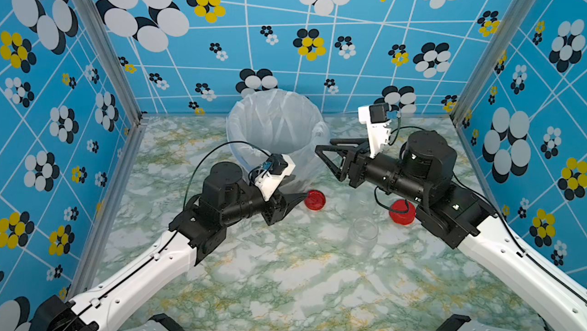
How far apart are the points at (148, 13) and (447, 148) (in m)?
0.867
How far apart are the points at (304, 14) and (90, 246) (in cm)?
91.2
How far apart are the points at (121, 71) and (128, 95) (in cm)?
9.8
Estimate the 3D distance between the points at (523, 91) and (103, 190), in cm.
128.8
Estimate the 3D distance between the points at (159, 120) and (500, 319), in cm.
116.1
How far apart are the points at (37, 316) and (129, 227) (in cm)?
55.8
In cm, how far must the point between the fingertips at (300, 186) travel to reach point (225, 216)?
18.7
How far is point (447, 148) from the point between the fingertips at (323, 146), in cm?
22.9
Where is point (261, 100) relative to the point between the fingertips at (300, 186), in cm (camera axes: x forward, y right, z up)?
18.0, -9.3, 20.9
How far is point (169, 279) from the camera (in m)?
0.527
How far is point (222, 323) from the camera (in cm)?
80.2
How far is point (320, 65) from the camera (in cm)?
111.7
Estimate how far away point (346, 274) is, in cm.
87.1
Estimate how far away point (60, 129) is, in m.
0.858
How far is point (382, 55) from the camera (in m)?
1.074
